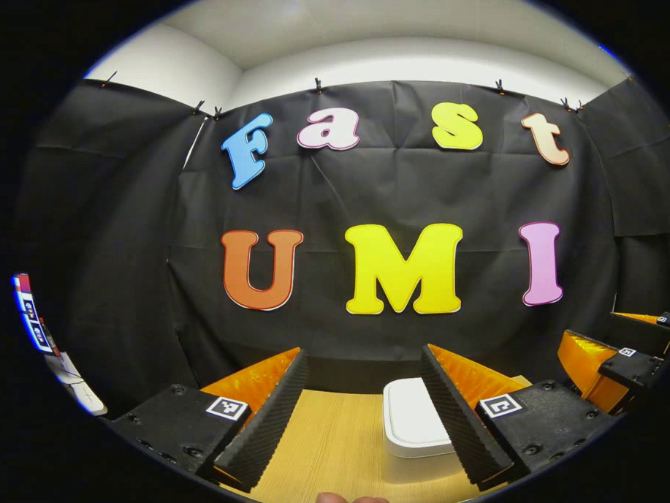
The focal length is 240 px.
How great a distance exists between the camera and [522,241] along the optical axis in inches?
20.40

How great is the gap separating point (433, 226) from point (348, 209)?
248 millimetres

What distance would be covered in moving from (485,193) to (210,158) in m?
0.988

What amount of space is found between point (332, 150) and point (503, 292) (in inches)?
28.16

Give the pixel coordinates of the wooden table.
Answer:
(333, 446)

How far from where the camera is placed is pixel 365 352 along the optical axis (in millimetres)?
602

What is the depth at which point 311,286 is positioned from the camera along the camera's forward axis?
65.6cm

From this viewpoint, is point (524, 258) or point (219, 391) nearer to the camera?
point (219, 391)

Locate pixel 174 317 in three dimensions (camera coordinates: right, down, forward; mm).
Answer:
(-589, 262, 669)

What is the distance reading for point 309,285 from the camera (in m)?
0.657

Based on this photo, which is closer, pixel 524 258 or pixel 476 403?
pixel 476 403

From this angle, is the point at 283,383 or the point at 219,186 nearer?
the point at 283,383

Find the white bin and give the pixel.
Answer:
(413, 424)

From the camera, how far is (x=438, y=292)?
22.59 inches

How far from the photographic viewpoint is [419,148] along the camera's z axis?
0.652m

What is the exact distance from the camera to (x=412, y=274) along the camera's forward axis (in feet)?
1.970

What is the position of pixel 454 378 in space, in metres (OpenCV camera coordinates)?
(0.054, 0.069, 0.085)

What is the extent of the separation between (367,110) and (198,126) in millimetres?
736

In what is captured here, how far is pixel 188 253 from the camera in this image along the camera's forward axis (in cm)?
71.7
